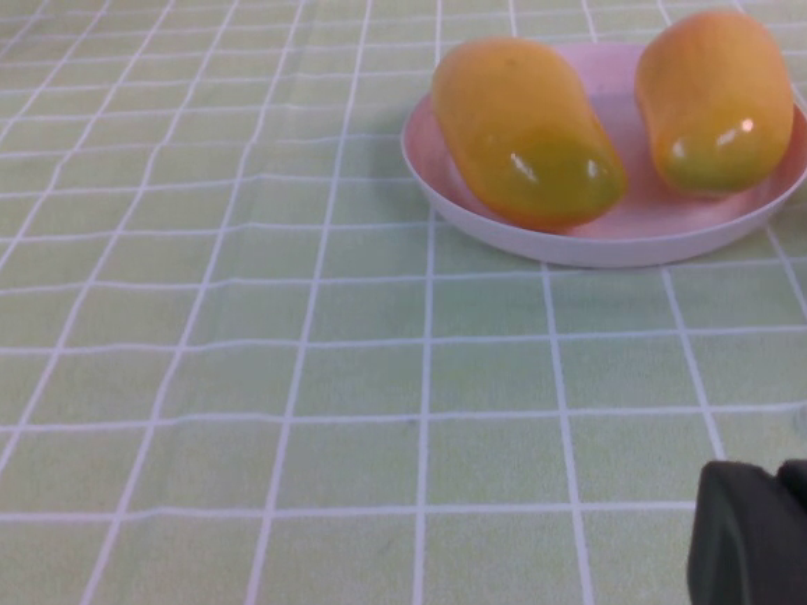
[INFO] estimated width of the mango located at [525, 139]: 62 mm
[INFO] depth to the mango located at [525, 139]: 337 mm
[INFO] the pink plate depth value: 367 mm
